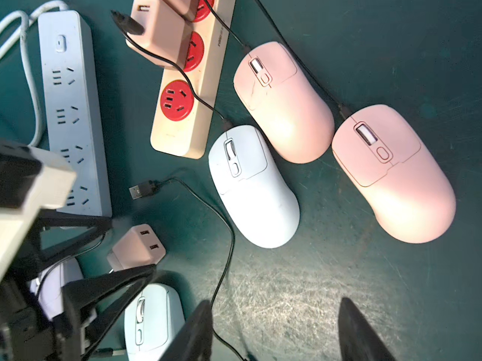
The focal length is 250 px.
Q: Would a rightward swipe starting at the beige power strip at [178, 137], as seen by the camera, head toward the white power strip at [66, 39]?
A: No.
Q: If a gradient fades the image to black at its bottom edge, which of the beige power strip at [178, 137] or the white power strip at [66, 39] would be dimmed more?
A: The beige power strip.
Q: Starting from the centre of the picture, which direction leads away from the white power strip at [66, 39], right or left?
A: Right.
